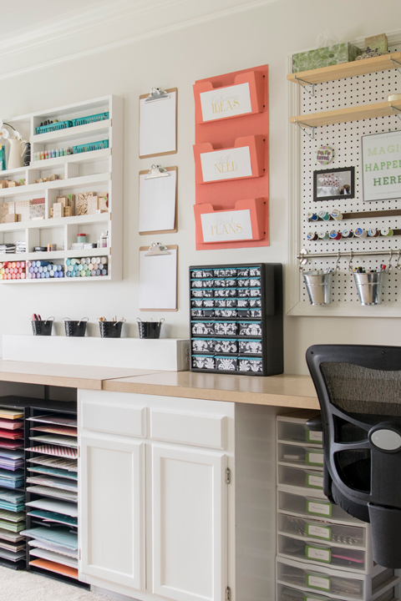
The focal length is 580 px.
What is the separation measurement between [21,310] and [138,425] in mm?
1728

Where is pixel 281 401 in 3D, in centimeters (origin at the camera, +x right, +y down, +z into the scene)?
(28, 35, 205)

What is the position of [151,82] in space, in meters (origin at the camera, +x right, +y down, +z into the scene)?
(-0.27, -1.22, 3.26)

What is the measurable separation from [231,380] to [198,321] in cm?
42

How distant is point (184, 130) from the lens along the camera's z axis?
3.13 metres

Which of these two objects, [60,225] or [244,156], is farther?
[60,225]

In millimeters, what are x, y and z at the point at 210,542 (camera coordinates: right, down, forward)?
(39, 911, 2184)

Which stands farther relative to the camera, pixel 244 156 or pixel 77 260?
pixel 77 260

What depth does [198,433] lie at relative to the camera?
2221mm

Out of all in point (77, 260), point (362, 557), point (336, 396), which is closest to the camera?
point (336, 396)

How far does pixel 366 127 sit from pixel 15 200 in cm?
230

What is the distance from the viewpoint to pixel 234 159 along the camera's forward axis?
2885 mm

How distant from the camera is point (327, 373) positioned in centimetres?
178

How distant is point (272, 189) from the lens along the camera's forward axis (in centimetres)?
283

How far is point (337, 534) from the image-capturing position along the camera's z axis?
2.31 metres

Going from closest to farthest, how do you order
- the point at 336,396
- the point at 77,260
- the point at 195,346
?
the point at 336,396
the point at 195,346
the point at 77,260

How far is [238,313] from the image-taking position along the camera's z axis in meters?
2.68

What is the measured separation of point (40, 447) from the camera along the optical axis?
2822 millimetres

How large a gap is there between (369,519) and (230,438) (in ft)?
1.99

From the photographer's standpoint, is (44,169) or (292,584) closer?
(292,584)

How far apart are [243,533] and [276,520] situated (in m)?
0.27

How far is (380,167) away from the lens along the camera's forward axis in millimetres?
2531

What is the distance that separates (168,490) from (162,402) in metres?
0.34
